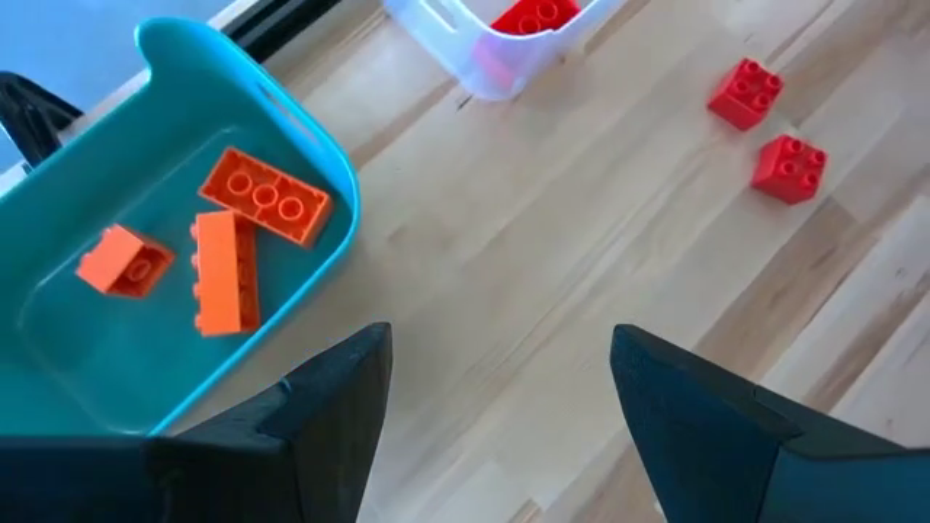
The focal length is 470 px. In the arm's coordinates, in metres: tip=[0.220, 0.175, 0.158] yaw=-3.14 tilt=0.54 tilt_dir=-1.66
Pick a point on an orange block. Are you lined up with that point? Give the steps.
Orange block: at (124, 266)
Going straight down, the gripper lands at: (469, 354)
Offset right in the image ≈ -0.185 m
Offset up in the image ≈ 0.045 m
Image right, in the arm's axes = (cos(yaw), sin(yaw)) = (cos(-3.14), sin(-3.14)) = (-1.000, -0.002)
Image up, in the arm's axes = (-sin(yaw), cos(yaw)) = (0.002, -1.000)
Move = offset right * image right + offset up * image up = -0.185 * (-1.000, -0.002) + 0.045 * (0.002, -1.000) = (0.185, -0.045) m
New position = tip + move = (0.220, 0.175) + (0.185, -0.045) = (0.405, 0.130) m
Distance to move = sqrt(0.185^2 + (-0.045)^2) = 0.190 m
Lined up (within 0.02 m)? 0.190 >= 0.02, so no
